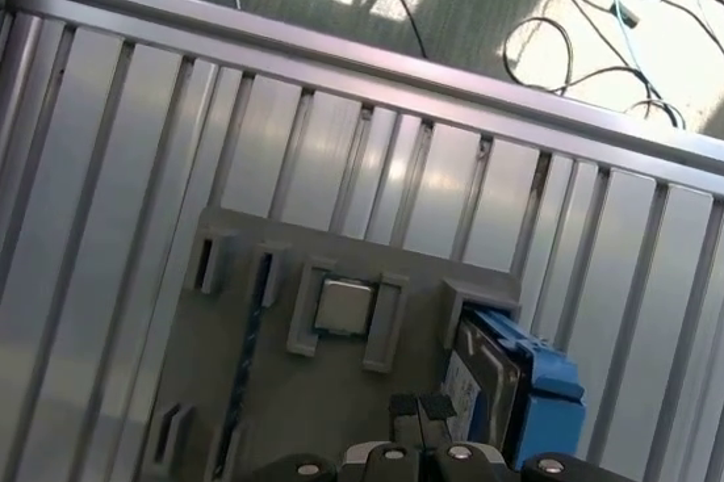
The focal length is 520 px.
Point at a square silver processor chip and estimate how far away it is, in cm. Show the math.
Position in the image: (343, 314)
Opposite edges: (339, 334), (349, 280)
Size in the image = √((349 − 339)² + (334 − 280)²) = 55 px
Physical size ≈ 3.4 cm
Distance = focal length × physical size ÷ size in the image = 520 × 3.4 ÷ 55 = 32.1 cm
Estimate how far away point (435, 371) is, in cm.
32.3
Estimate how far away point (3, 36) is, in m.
0.334
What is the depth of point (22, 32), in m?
0.333
